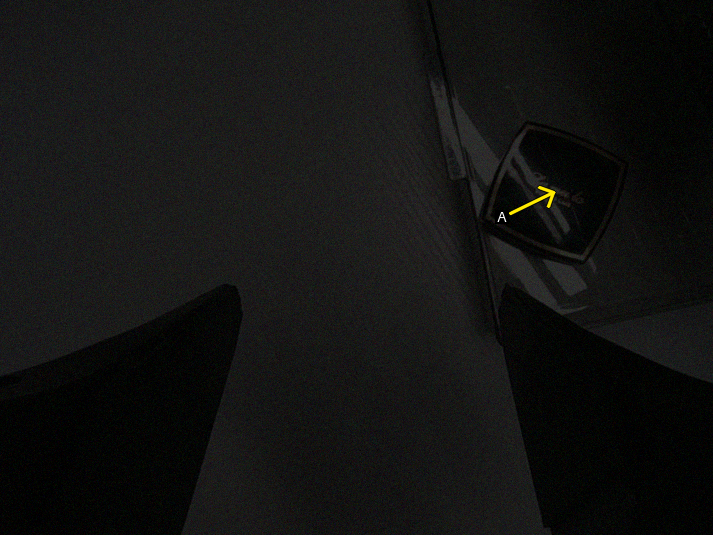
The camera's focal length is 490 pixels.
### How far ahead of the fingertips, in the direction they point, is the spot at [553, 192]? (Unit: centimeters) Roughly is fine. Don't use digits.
eleven centimetres

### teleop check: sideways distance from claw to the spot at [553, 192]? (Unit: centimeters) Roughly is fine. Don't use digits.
right ten centimetres

